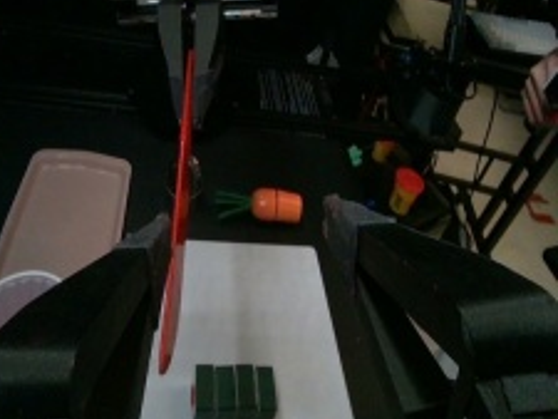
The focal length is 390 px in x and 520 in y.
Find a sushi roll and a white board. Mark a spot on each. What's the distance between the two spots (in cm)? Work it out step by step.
Sushi roll: at (234, 392), depth ≈ 40.0 cm
White board: at (269, 301), depth ≈ 51.5 cm
Difference across the image ≈ 6.0 cm
Depth difference = 51.5 - 40.0 = 11.5 cm
Total distance = √(difference across the image² + depth difference²) = √(6.0² + 11.5²) = 13.0 cm
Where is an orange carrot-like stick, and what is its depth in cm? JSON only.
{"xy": [269, 204], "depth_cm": 57.0}
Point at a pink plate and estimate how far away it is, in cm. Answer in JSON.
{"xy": [63, 229], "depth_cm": 50.9}
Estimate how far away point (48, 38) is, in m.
0.71
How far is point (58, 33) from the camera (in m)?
0.71
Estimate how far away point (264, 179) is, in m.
0.64
